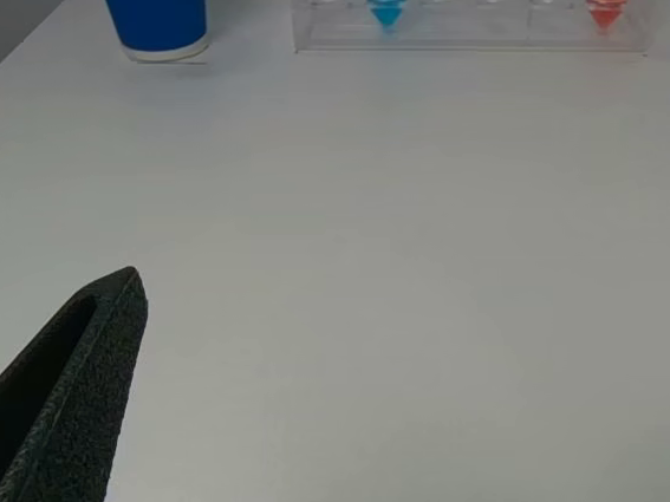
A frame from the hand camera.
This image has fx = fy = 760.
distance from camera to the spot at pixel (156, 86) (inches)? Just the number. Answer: 20
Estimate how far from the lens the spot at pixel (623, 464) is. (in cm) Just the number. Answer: 25
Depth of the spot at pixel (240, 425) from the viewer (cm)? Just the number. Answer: 27
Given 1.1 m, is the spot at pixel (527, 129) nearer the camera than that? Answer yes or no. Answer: Yes
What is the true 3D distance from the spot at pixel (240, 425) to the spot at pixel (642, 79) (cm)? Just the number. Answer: 35
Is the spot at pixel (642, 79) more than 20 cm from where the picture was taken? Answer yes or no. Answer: Yes
